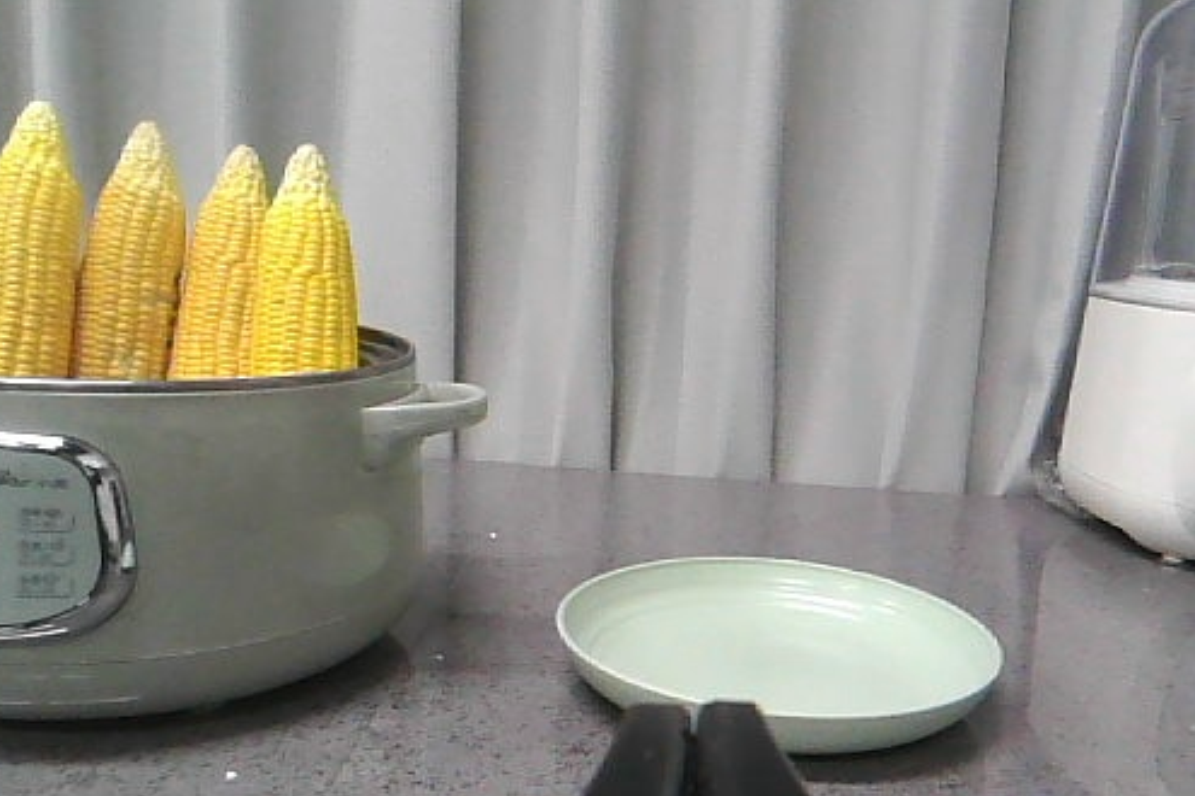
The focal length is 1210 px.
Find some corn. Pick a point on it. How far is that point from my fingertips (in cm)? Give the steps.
Where the fingertips would meet: at (699, 795), depth ≈ 12.0 cm
Corn: at (223, 254), depth ≈ 57.1 cm
Forward = object depth - fingertip depth = 57.1 - 12.0 = 45.1 cm
Right of the fingertips ≈ -22.3 cm
Down from the fingertips ≈ -14.2 cm
Straight-line distance = √(forward² + right² + down²) = √(45.1² + (-22.3)² + (-14.2)²) = 52.3 cm
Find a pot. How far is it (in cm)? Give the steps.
Location: (148, 548)
Edge pixels: (193, 381), (217, 700)
Apparent size = √((217 - 193)² + (700 - 381)²) = 320 px
Actual size ≈ 12.1 cm
Depth = focal length · actual size / apparent size = 1210 · 12.1 / 320 = 45.8 cm
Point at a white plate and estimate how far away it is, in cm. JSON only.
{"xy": [855, 662], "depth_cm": 56.1}
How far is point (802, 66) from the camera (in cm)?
89.5
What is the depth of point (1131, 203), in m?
0.847
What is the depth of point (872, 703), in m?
0.518
